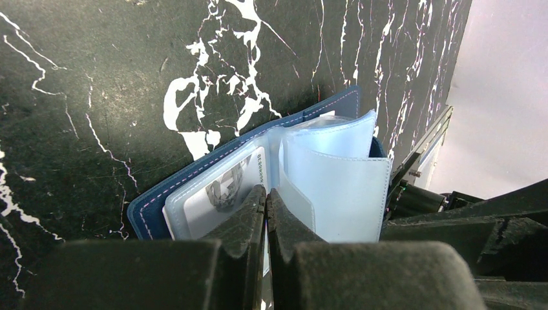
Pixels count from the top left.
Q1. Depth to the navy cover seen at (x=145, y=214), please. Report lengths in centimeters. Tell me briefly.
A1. It's 10.1 cm away.

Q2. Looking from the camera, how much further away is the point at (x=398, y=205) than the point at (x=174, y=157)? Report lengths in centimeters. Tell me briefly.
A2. 27.7 cm.

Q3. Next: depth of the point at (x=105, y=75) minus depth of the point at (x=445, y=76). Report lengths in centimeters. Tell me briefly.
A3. I'd say -37.5 cm.

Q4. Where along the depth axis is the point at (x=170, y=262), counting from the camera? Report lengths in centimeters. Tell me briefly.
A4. Its depth is about 3.2 cm.

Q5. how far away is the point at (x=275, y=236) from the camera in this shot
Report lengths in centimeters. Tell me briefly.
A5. Depth: 8.1 cm.

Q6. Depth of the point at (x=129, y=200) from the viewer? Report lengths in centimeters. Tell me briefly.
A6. Around 10.3 cm.

